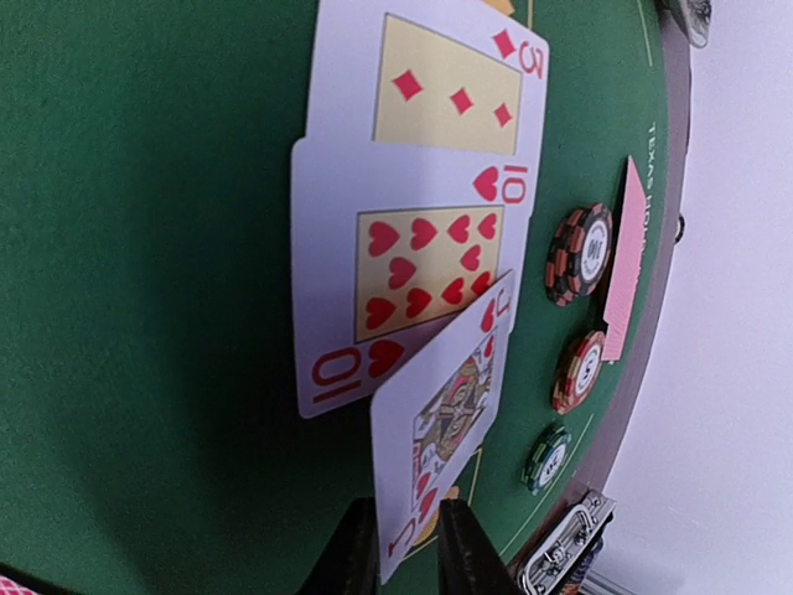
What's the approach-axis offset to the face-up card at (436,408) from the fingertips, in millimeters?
Approx. 22 millimeters

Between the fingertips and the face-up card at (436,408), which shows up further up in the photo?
The face-up card at (436,408)

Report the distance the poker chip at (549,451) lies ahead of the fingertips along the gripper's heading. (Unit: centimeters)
Approx. 8.7 centimeters

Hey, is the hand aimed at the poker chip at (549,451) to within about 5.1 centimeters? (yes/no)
No

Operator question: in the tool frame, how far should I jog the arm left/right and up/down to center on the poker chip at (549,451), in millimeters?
74 millimeters to the right; 67 millimeters down

